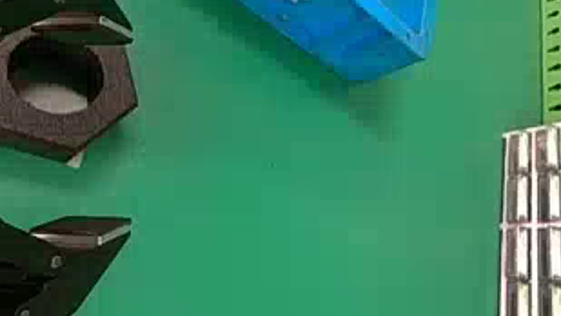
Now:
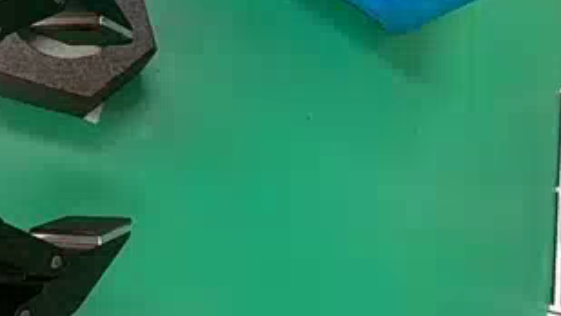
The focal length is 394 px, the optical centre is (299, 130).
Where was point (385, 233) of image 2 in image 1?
[342, 268]
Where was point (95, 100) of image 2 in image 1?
[78, 149]
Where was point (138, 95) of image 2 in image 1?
[119, 144]
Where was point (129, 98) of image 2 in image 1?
[108, 145]
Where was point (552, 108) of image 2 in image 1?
[495, 152]
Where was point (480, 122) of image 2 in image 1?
[430, 165]
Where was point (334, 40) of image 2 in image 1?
[298, 91]
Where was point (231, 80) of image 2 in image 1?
[202, 128]
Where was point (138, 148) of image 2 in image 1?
[115, 190]
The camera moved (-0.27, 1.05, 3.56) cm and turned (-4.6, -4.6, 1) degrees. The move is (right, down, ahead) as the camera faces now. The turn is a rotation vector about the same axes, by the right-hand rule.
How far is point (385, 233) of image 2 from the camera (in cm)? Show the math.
Same point in image 1: (342, 268)
Lens distortion: small
Without the rotation = (342, 268) rotated by (4.6, 4.6, -1) degrees = (375, 234)
Shift in x = 375 - 385 = -10 px
Pixels from centre = 375 - 299 = 76 px
Depth = (focal length * move right - pixels from centre * move ahead) / shift = (394 * (-0.27) - 76 * 3.56) / (-10) = (-106.38 - 270.56) / (-10) = -376.94 / (-10) = 37.7 cm
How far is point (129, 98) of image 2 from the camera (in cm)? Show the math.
Same point in image 1: (108, 145)
Lens distortion: small
Without the rotation = (108, 145) rotated by (4.6, 4.6, -1) degrees = (146, 116)
Shift in y = 116 - 98 = 18 px
Pixels from centre = 116 - 130 = -14 px
Depth = (focal length * move down - pixels from centre * move ahead) / shift = (394 * 1.05 - (-14) * 3.56) / 18 = (413.7 - (-49.84)) / 18 = 463.54 / 18 = 25.8 cm
